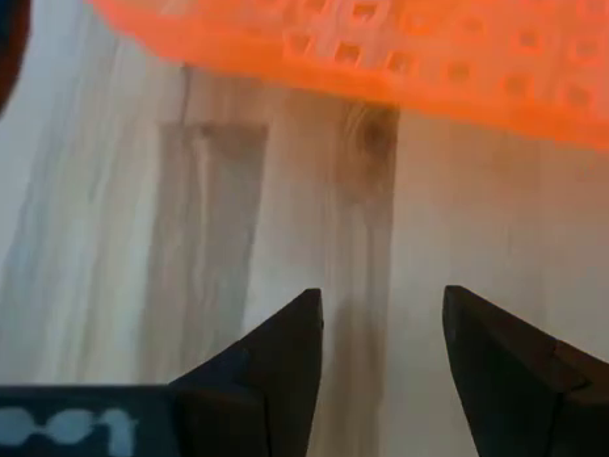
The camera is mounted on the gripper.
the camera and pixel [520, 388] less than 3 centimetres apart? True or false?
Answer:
False.
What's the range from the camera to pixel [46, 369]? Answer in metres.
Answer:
Close to 0.145 metres.
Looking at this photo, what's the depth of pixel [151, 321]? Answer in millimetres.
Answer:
Somewhere near 141 millimetres.
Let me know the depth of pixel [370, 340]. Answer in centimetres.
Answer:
About 12.4 centimetres from the camera.
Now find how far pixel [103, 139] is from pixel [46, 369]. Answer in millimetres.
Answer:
~81 millimetres
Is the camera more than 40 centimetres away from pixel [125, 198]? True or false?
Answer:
False.
